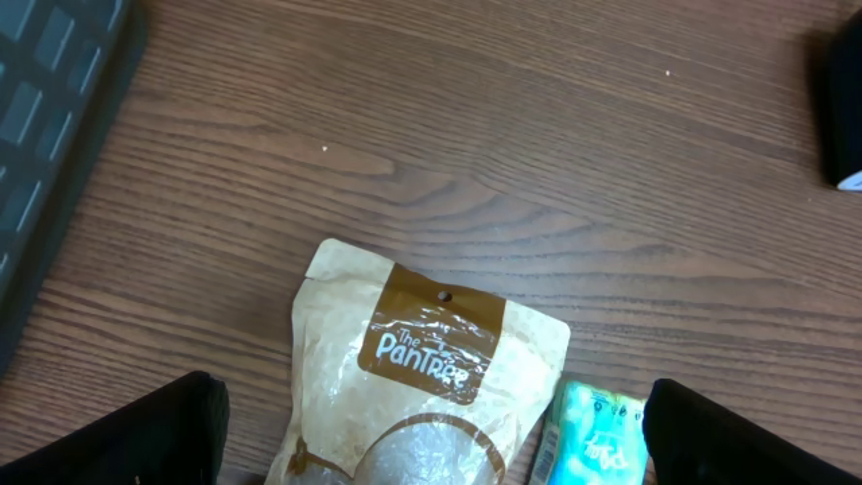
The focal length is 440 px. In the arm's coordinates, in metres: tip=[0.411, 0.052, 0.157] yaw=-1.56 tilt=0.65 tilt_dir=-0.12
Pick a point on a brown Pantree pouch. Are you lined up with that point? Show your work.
Brown Pantree pouch: pixel (428, 359)
Where the gripper would land if it went straight down: (403, 355)
Offset right in the picture ≈ 0.014 m
Offset up in the picture ≈ -0.002 m
Picture right, in the arm's axes = (cos(yaw), sin(yaw)) = (cos(-1.56), sin(-1.56)) = (0.011, -1.000)
Picture up, in the arm's axes = (-sin(yaw), cos(yaw)) = (1.000, 0.011)
Move = offset right * picture right + offset up * picture up = 0.014 * (0.011, -1.000) + (-0.002) * (1.000, 0.011) = (-0.002, -0.014) m
New position = tip + move = (0.411, 0.052) + (-0.002, -0.014) = (0.409, 0.038) m
Distance to move = sqrt((-0.002)^2 + (-0.014)^2) = 0.014 m
Lined up (within 0.02 m)? 0.014 < 0.02, so yes
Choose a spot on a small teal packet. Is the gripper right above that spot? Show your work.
Small teal packet: pixel (594, 453)
Where the gripper would land if it went straight down: (403, 355)
Offset right in the picture ≈ 0.102 m
Offset up in the picture ≈ -0.050 m
Picture right, in the arm's axes = (cos(yaw), sin(yaw)) = (cos(-1.56), sin(-1.56)) = (0.011, -1.000)
Picture up, in the arm's axes = (-sin(yaw), cos(yaw)) = (1.000, 0.011)
Move = offset right * picture right + offset up * picture up = 0.102 * (0.011, -1.000) + (-0.050) * (1.000, 0.011) = (-0.049, -0.103) m
New position = tip + move = (0.411, 0.052) + (-0.049, -0.103) = (0.362, -0.051) m
Distance to move = sqrt((-0.049)^2 + (-0.103)^2) = 0.114 m
Lined up (within 0.02 m)? 0.114 >= 0.02, so no
